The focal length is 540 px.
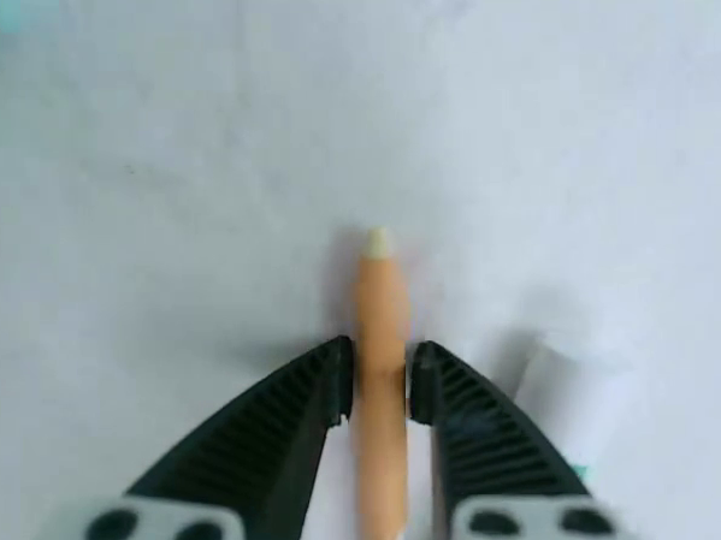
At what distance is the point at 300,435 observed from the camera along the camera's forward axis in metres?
0.104

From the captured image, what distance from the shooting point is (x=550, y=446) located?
0.309ft

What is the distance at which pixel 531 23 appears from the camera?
123mm

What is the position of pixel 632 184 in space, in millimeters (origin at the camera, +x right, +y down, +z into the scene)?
(70, -22, 138)

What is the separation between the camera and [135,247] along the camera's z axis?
13.2 cm

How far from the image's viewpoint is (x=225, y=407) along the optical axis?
0.108 m

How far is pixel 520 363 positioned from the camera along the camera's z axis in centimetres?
15.7

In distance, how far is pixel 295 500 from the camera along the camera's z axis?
0.338ft

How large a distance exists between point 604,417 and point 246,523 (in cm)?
10.7

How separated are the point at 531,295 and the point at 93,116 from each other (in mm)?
116

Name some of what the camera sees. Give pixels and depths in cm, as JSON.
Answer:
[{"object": "pencil", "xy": [379, 295], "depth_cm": 13.8}]

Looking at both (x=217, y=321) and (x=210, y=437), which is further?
(x=217, y=321)

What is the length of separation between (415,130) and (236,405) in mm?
73

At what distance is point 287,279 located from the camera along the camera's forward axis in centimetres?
13.9

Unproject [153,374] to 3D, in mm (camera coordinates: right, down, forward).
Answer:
(-55, 28, 147)

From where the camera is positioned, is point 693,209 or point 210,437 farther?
point 693,209
